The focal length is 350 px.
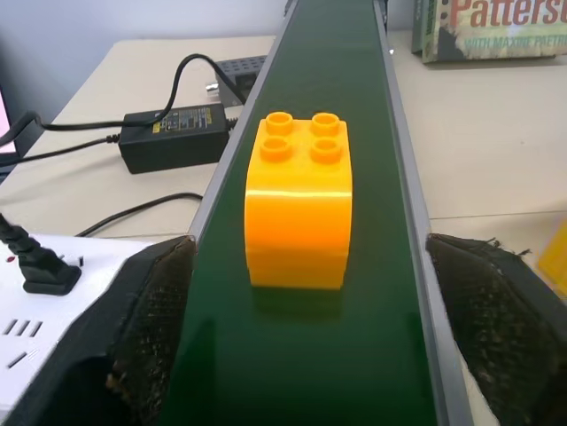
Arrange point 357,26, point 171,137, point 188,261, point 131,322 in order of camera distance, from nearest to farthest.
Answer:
point 131,322 < point 188,261 < point 171,137 < point 357,26

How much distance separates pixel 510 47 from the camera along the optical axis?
399 millimetres

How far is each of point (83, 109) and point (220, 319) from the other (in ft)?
1.200

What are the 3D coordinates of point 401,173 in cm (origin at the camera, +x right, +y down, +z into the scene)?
(5.6, -1.9, 16.5)

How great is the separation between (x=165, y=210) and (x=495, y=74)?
39.7 cm

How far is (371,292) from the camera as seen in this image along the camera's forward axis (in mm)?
119

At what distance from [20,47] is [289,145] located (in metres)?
0.646

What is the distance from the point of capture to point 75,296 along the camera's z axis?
17.0 cm

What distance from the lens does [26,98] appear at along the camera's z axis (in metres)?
0.596

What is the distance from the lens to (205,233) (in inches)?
5.45

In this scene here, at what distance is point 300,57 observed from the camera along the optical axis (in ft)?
0.895

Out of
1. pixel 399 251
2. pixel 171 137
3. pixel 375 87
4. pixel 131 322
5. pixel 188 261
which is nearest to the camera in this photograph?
pixel 131 322

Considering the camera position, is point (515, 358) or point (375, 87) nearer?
point (515, 358)

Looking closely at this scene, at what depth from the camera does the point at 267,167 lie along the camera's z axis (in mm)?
107

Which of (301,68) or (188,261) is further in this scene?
(301,68)

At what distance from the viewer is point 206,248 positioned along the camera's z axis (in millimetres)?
132

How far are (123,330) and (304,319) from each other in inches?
2.56

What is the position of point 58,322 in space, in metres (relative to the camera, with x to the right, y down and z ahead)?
(-0.103, 0.050, 0.159)

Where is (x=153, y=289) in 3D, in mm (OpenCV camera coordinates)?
(-26, 15, 70)

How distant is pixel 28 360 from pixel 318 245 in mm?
135

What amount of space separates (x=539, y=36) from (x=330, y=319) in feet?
1.518

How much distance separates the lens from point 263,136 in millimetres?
117

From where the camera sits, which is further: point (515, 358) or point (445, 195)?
point (445, 195)
